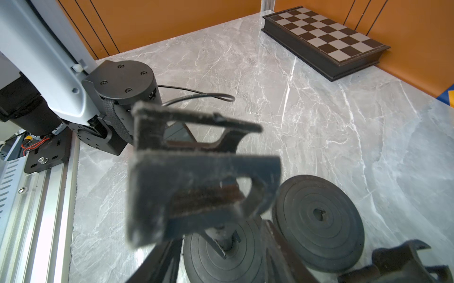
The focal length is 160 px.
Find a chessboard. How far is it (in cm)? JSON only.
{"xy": [308, 32], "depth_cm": 44.2}
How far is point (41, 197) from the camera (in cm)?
26.8
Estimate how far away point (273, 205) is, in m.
0.226
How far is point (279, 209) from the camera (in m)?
0.217
